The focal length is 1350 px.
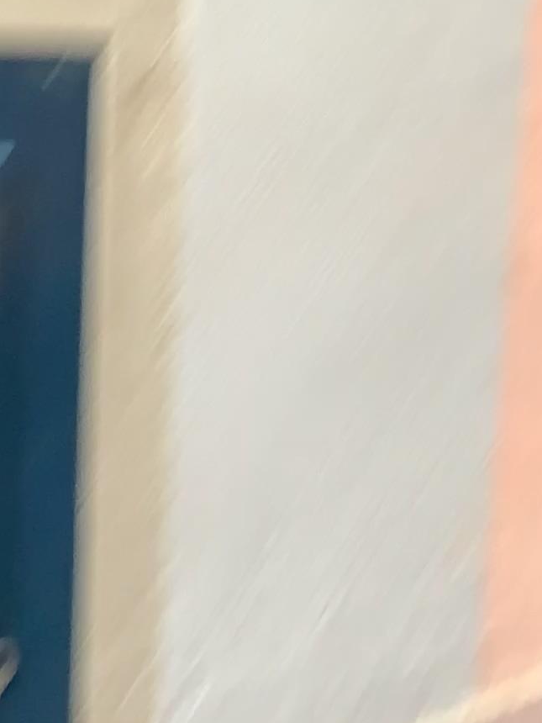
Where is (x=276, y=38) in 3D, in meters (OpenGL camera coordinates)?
(0.01, 0.36, -1.49)

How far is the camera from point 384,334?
68.0 inches

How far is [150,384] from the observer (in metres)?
1.48

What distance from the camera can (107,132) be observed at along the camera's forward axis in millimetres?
1362

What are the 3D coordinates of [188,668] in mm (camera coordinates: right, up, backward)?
(-97, -355, -1612)

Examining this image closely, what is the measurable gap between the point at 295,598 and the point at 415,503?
0.76 ft

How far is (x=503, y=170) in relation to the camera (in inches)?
71.7

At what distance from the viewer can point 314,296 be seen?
1.62 metres

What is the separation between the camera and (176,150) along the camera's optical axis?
142 cm

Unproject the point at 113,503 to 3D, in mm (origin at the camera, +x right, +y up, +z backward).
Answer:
(-171, -154, -1479)

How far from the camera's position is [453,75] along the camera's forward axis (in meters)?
1.71

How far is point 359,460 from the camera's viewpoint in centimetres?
175

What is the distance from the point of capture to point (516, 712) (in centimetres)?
212
